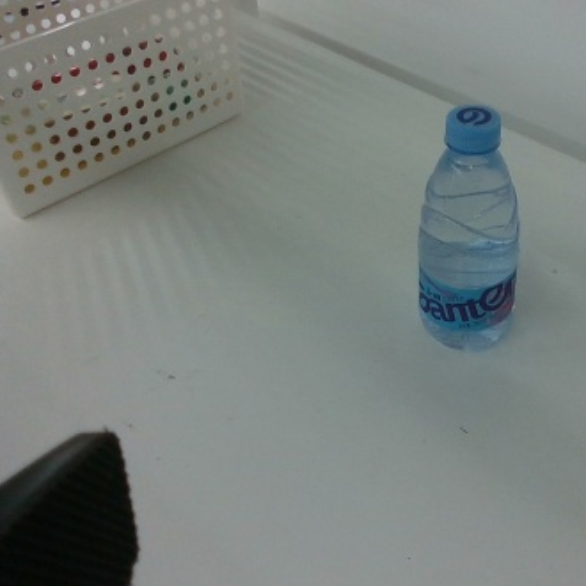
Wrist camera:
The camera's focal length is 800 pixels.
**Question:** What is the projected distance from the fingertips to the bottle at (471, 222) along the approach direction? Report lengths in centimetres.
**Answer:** Approx. 36.2 cm

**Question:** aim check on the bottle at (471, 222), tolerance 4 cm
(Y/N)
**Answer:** N

